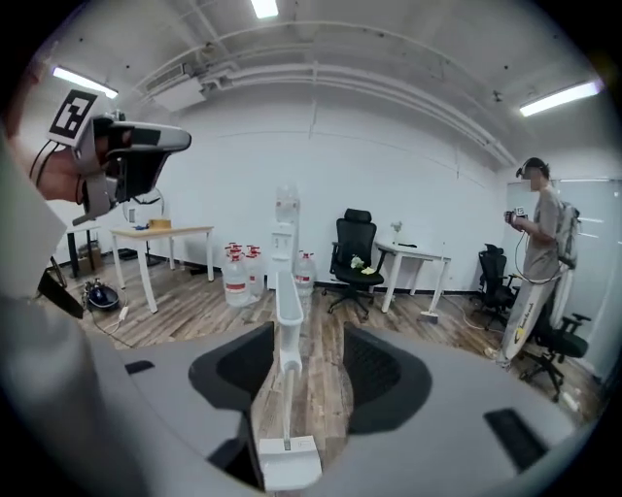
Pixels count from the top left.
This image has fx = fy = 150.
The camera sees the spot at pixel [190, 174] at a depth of 70 in.
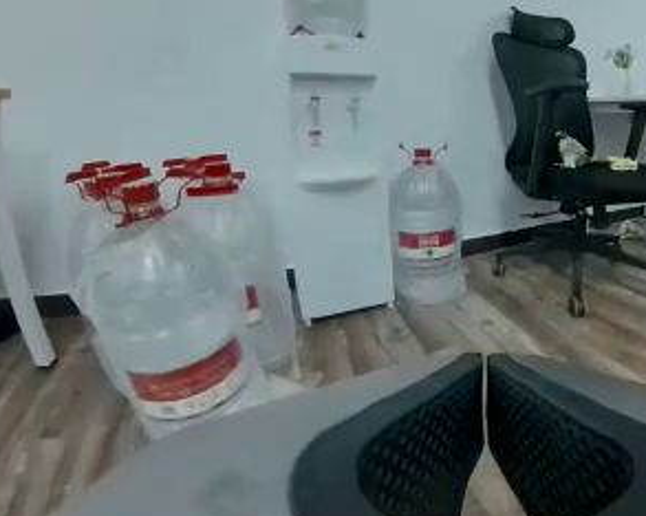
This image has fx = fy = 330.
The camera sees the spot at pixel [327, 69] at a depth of 33 in.
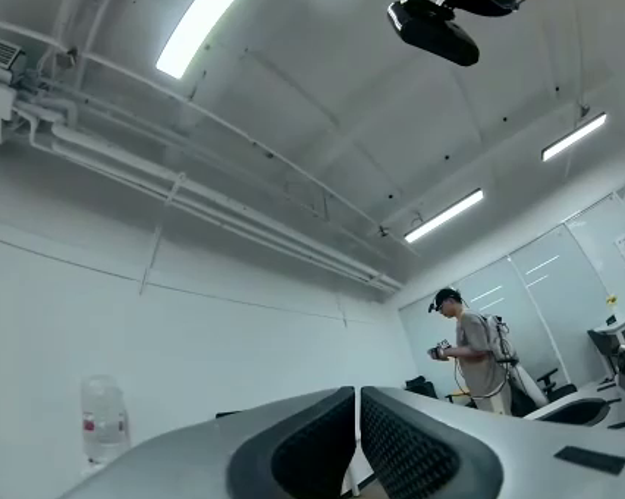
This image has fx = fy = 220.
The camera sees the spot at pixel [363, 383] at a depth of 100 in.
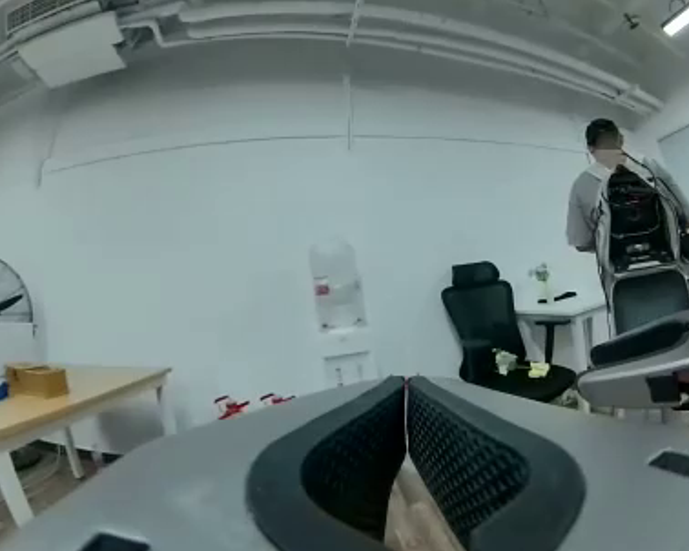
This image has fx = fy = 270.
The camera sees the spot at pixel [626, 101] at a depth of 66 in.
